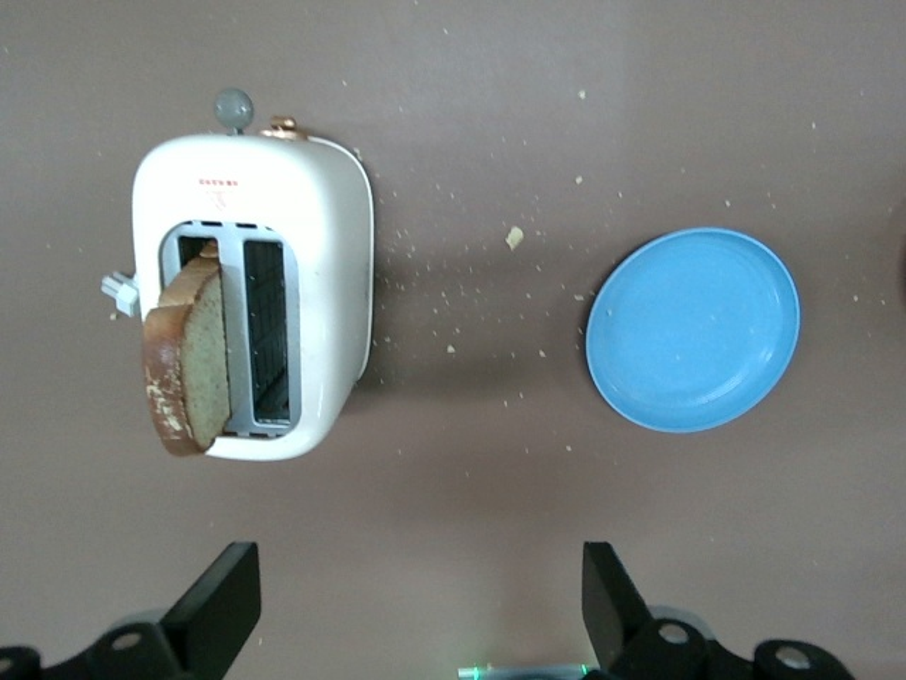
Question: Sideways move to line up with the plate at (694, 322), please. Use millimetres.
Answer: Approximately 235 millimetres to the right.

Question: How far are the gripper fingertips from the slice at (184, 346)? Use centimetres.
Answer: It measures 20.4 centimetres.

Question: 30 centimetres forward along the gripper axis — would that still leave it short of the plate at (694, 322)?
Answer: yes

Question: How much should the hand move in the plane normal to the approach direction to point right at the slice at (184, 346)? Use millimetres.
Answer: Aligning the claw with the slice at (184, 346) in the gripper frame takes 140 millimetres to the left and 50 millimetres up.

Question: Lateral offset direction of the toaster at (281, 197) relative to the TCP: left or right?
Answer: Going by the photo, left.

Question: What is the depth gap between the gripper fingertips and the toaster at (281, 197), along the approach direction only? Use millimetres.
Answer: Estimated 181 millimetres.

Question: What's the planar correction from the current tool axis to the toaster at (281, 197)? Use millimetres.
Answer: Shift 98 millimetres to the left and 137 millimetres up.

